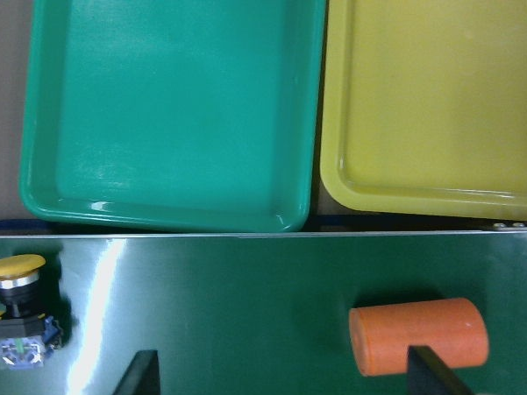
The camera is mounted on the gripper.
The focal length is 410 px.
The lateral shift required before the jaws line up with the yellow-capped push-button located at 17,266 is 169 mm to the left.
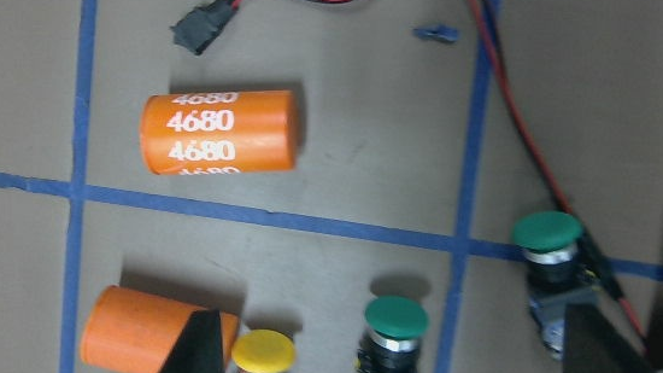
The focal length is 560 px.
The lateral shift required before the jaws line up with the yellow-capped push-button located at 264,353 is 61 mm to the left.
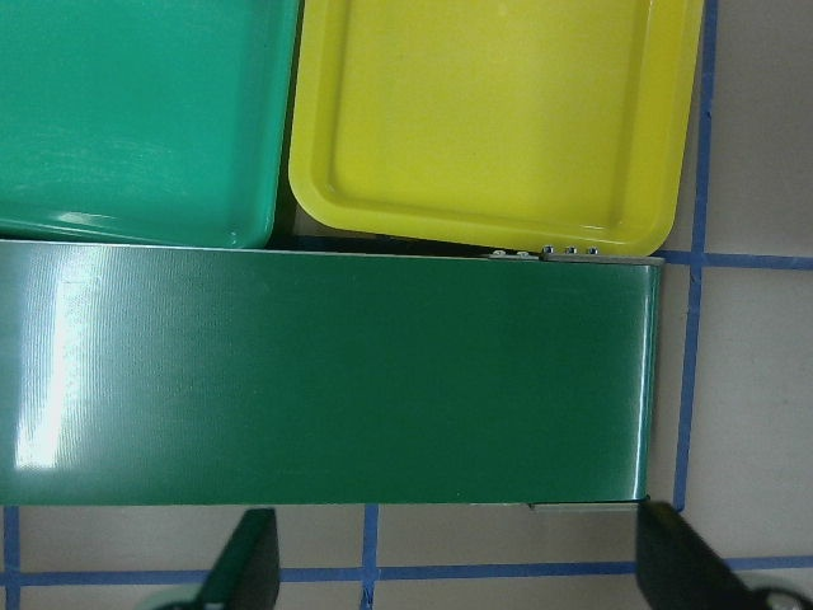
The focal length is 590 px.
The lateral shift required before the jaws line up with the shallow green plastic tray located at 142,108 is 188 mm to the left.
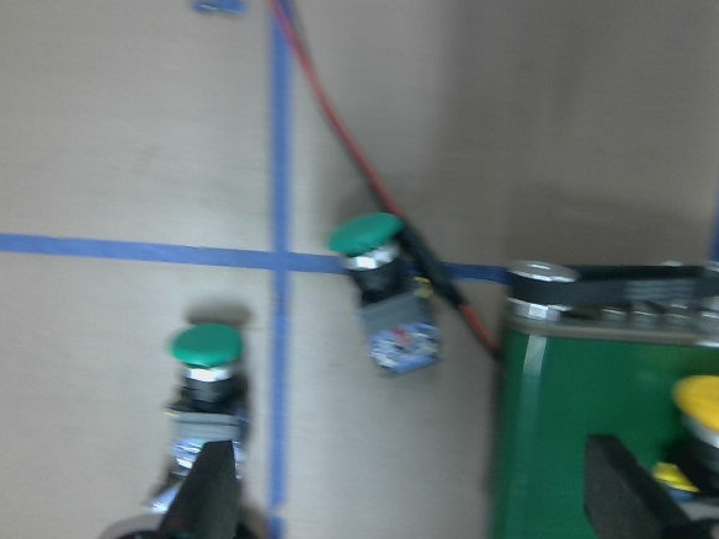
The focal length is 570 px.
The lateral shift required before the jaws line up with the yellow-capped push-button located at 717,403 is 140 mm to the right.
